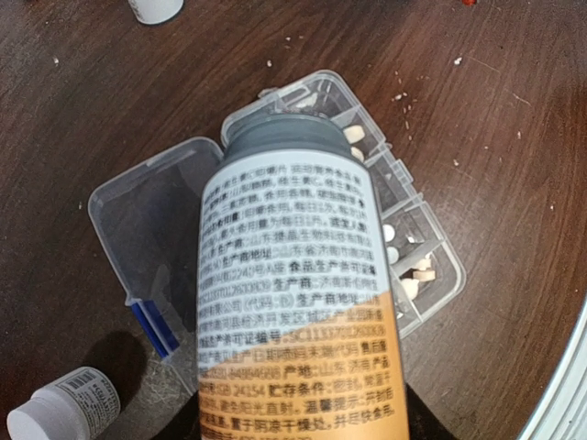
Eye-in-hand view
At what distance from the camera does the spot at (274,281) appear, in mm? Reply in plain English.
The camera is separated from the spot at (274,281) by 57mm.
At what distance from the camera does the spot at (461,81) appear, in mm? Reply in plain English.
The camera is separated from the spot at (461,81) by 166mm.
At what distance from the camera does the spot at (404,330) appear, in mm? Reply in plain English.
The camera is separated from the spot at (404,330) by 132mm.
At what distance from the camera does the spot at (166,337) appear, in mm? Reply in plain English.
The camera is separated from the spot at (166,337) by 114mm.
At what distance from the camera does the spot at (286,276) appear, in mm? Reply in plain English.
The camera is separated from the spot at (286,276) by 57mm.
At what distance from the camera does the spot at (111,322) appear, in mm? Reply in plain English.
The camera is separated from the spot at (111,322) by 134mm.
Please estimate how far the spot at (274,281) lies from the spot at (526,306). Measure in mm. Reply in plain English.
The segment joining the spot at (274,281) and the spot at (526,306) has a length of 181mm.
